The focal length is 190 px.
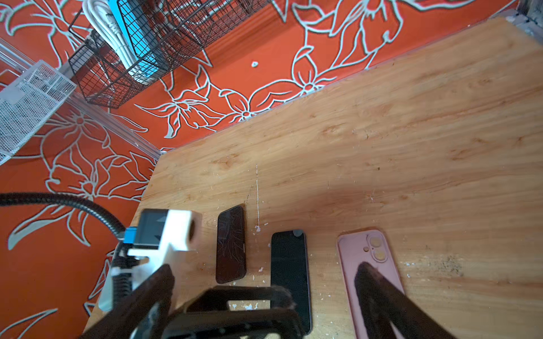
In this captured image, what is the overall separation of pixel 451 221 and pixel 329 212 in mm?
173

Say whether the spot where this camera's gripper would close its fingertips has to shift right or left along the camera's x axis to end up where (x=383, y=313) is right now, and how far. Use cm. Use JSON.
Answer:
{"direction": "right", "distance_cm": 4.8}

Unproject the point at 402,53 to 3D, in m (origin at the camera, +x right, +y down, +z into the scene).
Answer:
(0.354, -0.270, 0.491)

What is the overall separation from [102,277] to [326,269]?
0.772 metres

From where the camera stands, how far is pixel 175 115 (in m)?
0.724

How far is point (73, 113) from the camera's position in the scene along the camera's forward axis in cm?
68.0

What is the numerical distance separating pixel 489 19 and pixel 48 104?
1.079 meters

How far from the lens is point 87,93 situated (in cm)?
66.6

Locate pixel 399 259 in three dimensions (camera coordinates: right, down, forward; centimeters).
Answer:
(19.7, 12.9, 28.0)

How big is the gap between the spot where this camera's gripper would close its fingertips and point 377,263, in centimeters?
27.3

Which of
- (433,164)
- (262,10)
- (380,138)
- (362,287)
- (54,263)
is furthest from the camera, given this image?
(54,263)

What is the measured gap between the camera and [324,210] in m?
0.373

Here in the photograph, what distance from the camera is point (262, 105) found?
66.0 centimetres

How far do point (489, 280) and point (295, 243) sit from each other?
0.251 m

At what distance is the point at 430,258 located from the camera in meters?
0.264

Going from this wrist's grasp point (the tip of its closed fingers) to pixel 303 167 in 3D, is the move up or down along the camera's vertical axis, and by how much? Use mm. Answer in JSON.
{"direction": "up", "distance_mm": 47}

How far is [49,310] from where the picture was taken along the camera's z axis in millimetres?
540

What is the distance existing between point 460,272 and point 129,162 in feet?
3.339

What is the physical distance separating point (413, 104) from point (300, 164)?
10.11 inches

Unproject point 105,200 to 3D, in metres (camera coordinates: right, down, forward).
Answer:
(-0.599, 0.124, 0.711)

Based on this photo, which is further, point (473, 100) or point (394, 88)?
point (394, 88)

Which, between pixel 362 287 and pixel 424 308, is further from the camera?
pixel 424 308

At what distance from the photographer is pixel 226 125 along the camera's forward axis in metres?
0.741

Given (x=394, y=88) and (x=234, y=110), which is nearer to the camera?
(x=394, y=88)

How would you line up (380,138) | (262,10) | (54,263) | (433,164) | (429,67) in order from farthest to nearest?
(54,263) → (262,10) → (429,67) → (380,138) → (433,164)

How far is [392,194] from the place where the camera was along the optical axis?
0.327 meters

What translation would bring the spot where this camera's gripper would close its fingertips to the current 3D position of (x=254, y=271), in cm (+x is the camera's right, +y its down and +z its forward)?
(-2.4, 14.8, 28.7)
